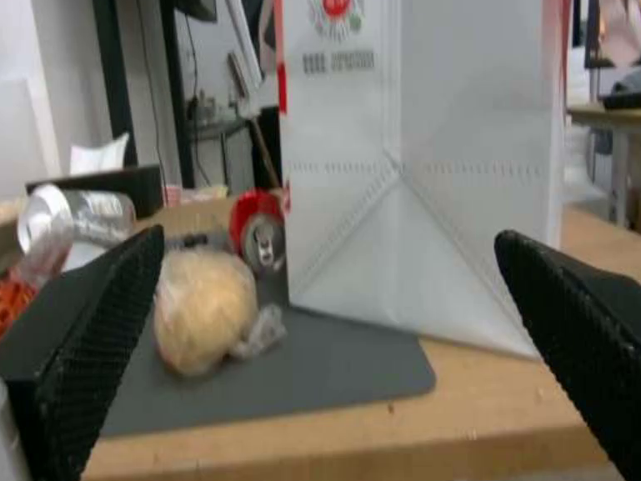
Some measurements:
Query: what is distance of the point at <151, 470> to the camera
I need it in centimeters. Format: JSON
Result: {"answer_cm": 22.1}
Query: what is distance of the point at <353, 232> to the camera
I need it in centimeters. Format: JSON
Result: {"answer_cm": 31.6}
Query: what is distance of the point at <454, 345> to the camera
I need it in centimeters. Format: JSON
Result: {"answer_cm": 30.1}
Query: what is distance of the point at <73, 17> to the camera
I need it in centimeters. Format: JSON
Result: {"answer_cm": 87.0}
